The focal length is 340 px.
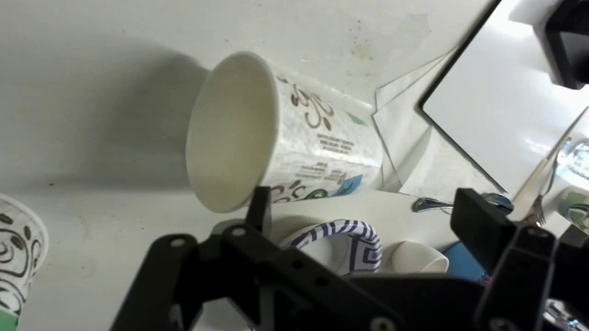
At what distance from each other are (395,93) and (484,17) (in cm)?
10.4

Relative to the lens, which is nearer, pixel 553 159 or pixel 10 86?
pixel 10 86

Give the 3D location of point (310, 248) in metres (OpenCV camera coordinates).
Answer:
(0.014, 0.084, 0.347)

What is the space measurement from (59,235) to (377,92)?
0.252 metres

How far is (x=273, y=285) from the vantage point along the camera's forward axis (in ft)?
0.300

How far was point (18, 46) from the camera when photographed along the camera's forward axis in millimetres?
160

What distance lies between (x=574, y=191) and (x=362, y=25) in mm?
602

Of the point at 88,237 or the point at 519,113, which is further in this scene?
the point at 519,113

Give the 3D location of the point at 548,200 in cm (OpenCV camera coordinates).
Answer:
(43.0, 5.8, 57.9)

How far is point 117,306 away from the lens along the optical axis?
10.54 inches

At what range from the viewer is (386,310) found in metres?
0.073

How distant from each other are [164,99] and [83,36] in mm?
51

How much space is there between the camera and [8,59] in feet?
0.526

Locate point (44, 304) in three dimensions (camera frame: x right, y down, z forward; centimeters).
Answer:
(-17.6, 9.6, 23.6)

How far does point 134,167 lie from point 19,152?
5.7 cm

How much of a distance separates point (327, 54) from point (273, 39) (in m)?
0.044

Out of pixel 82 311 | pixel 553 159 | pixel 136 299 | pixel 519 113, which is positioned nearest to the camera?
pixel 136 299

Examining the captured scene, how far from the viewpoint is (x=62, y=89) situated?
0.580ft

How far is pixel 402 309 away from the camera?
82mm

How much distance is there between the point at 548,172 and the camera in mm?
517

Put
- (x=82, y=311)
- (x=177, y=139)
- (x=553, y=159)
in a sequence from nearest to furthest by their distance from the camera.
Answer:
1. (x=177, y=139)
2. (x=82, y=311)
3. (x=553, y=159)

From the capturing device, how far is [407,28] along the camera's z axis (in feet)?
0.862

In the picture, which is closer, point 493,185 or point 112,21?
point 112,21
